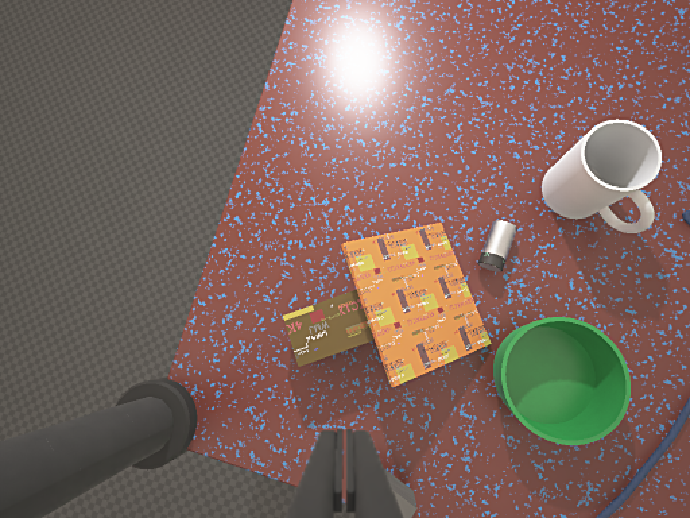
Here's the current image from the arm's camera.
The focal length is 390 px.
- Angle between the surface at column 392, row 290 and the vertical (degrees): 60°
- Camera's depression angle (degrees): 78°
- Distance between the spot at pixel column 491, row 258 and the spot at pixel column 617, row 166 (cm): 16.1 cm
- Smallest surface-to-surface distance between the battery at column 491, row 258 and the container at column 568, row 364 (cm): 5.9 cm
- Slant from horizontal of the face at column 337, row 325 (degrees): 0°
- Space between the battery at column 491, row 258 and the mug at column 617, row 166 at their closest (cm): 5.1 cm
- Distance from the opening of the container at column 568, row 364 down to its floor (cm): 4.3 cm
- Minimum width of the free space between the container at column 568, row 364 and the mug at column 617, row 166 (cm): 10.2 cm
